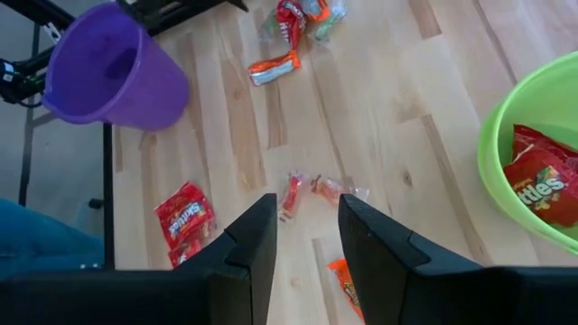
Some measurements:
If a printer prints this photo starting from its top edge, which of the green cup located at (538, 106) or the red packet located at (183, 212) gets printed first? the green cup
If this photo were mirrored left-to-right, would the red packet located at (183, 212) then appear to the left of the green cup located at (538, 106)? no
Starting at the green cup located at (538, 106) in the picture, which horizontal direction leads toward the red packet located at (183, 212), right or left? left
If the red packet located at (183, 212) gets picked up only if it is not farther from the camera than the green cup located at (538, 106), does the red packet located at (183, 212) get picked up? no
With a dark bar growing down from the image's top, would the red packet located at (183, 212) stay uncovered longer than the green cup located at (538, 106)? yes
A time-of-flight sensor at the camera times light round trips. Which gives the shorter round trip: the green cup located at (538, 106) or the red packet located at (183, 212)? the green cup
